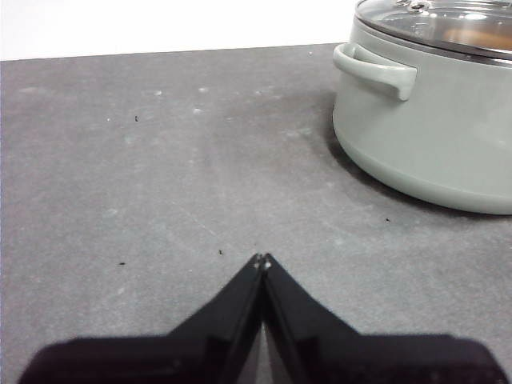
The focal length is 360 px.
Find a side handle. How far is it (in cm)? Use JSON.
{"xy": [366, 71], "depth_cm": 27.2}
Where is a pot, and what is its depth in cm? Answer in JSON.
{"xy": [422, 116], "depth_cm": 28.0}
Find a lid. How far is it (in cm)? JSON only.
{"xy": [478, 18], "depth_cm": 39.6}
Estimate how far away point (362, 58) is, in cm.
30.8
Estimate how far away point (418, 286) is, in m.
0.263
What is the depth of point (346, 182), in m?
0.363
